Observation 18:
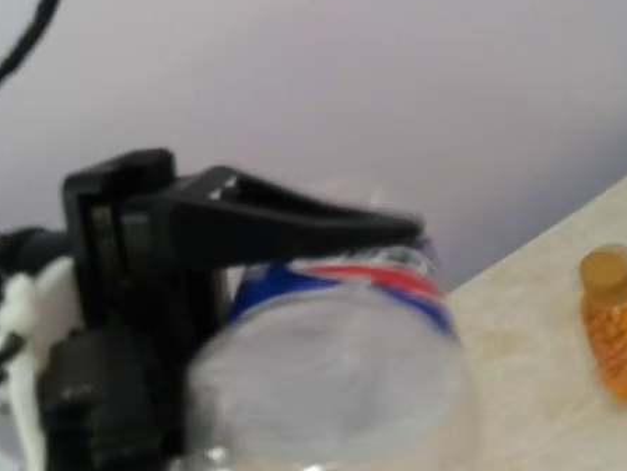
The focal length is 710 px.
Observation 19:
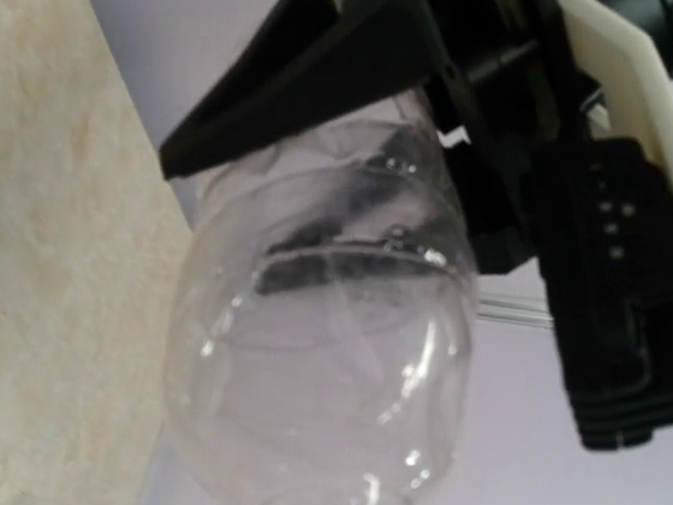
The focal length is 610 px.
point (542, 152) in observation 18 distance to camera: 69.4 cm
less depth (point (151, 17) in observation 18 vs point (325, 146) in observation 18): Point (151, 17) in observation 18
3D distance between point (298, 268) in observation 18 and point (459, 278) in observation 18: 56.6 cm
